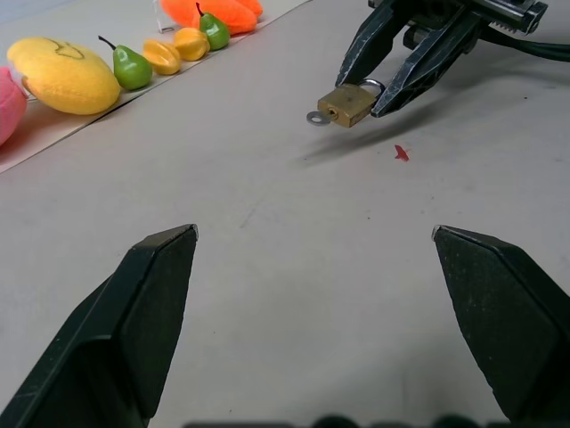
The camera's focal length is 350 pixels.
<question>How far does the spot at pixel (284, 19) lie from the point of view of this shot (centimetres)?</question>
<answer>39.9</answer>
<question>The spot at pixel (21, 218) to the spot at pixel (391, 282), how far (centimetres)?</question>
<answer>20.3</answer>
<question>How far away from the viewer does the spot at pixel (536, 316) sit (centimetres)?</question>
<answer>6.3</answer>
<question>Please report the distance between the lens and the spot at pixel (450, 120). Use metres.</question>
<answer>0.217</answer>
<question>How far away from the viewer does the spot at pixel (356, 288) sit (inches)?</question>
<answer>5.5</answer>
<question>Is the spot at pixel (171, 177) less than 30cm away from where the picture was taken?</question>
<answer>yes</answer>
